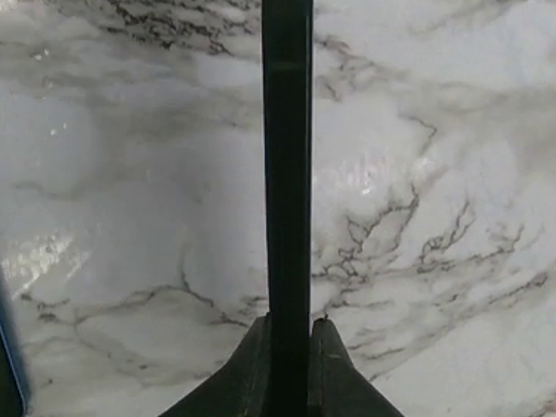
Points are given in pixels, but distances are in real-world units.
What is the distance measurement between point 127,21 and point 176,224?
0.218 feet

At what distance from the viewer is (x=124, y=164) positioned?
0.196 metres

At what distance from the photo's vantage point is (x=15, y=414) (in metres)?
0.205

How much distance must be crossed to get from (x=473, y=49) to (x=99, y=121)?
0.135 metres

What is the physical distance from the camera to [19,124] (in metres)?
0.185

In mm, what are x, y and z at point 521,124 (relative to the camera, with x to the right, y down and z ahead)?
(98, -34, 229)

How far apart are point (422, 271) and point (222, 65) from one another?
0.378ft

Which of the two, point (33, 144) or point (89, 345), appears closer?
point (33, 144)

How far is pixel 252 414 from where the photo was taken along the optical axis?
0.084 m

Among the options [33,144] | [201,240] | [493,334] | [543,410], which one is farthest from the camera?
[543,410]

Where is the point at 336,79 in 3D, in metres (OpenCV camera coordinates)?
(0.021, -0.045, 0.205)

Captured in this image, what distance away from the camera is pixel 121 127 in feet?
0.632

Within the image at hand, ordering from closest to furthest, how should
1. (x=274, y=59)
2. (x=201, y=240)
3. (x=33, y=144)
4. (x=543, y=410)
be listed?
(x=274, y=59) < (x=33, y=144) < (x=201, y=240) < (x=543, y=410)

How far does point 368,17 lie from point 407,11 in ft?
0.047

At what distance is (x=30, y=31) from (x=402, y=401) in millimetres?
207

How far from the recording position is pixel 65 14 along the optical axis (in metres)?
0.179

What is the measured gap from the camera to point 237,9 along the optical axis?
191mm

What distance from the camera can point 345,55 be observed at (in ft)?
0.668

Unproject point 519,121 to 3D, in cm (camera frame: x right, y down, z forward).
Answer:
(9.7, -3.5, 22.9)

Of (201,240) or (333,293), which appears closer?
(201,240)

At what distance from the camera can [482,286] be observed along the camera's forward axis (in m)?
0.249

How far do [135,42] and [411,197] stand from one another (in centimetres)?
11.4

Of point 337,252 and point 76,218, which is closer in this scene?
point 76,218
